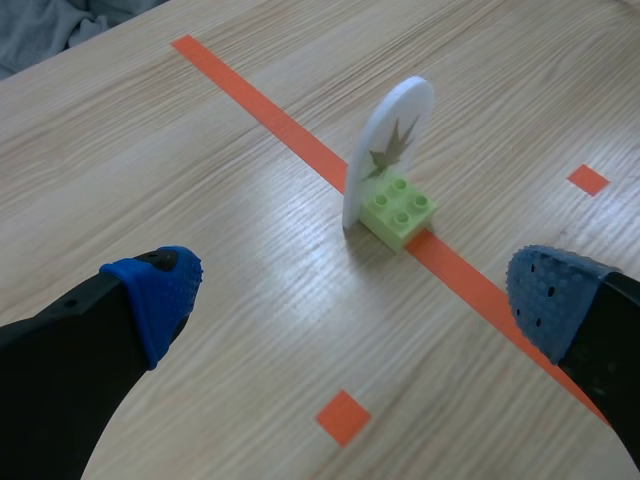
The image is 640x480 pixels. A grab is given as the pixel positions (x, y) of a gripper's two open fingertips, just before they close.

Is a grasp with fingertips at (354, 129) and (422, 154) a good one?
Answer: Yes

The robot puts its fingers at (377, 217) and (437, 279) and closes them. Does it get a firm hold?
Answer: No

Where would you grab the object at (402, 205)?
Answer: [[362, 123], [418, 161]]

